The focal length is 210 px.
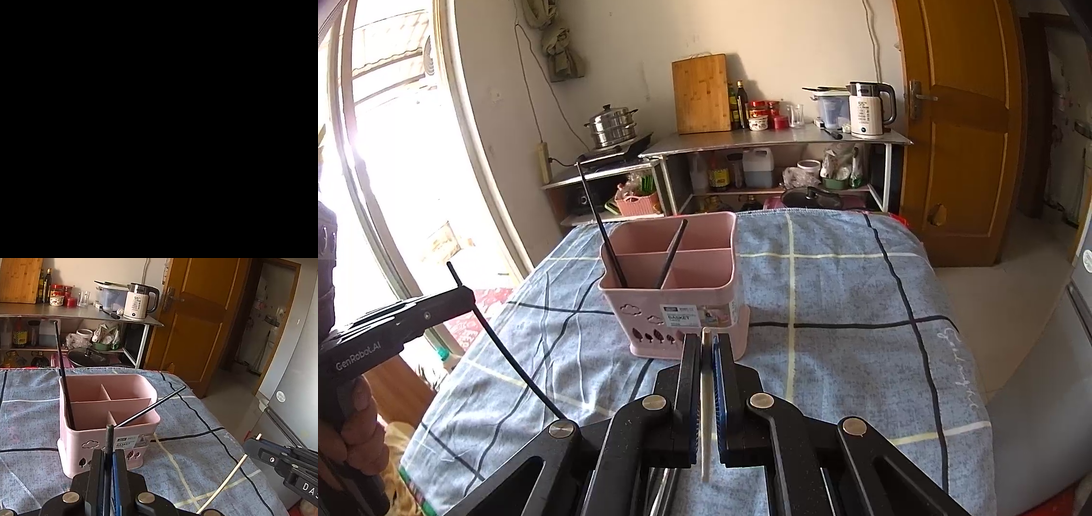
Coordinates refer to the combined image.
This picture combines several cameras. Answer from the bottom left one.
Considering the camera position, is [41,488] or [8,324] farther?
[8,324]

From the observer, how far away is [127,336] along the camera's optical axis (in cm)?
170.5

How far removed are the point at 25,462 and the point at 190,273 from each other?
1554 millimetres

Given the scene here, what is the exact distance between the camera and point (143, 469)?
37.0 cm

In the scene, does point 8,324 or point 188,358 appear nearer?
point 8,324

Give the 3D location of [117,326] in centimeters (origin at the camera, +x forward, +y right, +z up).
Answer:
(157.3, -30.6, 47.1)

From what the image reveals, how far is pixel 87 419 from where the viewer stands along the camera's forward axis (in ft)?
1.000

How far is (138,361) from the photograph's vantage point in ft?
4.914

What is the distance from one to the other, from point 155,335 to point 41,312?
82.4 cm

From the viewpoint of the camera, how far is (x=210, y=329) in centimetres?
179.7

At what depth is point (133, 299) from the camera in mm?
1256

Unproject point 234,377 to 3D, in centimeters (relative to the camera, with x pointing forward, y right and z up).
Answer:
(326.6, 121.5, 15.9)

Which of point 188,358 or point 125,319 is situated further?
point 188,358

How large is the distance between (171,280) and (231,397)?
1.688 m

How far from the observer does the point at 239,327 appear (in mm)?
3170

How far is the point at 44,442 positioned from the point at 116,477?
318 mm

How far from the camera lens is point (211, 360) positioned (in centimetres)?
200.9
